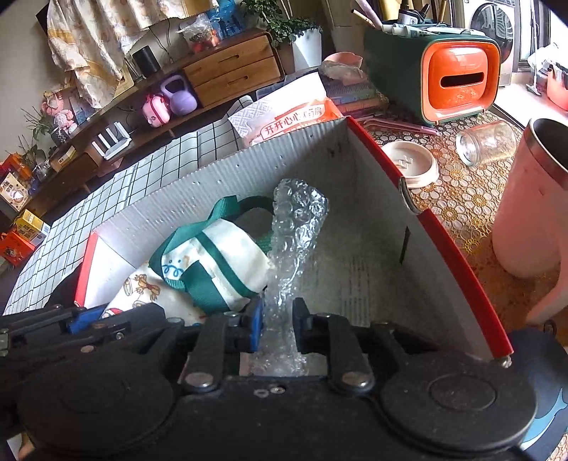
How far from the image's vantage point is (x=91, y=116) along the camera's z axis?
133.1 cm

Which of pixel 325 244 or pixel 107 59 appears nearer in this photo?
pixel 325 244

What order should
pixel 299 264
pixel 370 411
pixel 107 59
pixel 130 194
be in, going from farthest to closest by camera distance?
pixel 107 59
pixel 130 194
pixel 299 264
pixel 370 411

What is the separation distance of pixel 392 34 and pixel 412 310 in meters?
0.325

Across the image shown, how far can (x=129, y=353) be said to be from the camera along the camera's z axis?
0.198 feet

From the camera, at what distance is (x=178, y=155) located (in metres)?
0.455

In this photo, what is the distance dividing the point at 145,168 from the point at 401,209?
0.493 meters

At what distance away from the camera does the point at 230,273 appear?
5.89 inches

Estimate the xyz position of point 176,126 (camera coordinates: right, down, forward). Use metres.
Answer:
(-0.676, -0.763, 1.542)

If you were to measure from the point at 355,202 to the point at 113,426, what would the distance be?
26.4 centimetres

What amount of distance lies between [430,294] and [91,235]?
29.6 centimetres

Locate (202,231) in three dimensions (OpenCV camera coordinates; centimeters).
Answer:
(-4.8, -0.7, 16.3)

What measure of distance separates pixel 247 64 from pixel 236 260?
146.3 cm

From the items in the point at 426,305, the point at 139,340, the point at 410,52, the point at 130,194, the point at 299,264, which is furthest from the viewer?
the point at 130,194

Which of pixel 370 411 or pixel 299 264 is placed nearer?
pixel 370 411

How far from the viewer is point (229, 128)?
44.9 cm

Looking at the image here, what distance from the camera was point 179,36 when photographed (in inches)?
48.13

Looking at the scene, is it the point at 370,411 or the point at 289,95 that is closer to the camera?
the point at 370,411

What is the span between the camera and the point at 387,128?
1.085ft

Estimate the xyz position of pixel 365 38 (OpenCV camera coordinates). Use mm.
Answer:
(128, -298, 288)

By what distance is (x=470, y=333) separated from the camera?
0.323 ft

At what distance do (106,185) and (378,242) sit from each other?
573 millimetres

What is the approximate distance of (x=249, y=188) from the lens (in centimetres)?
23.4
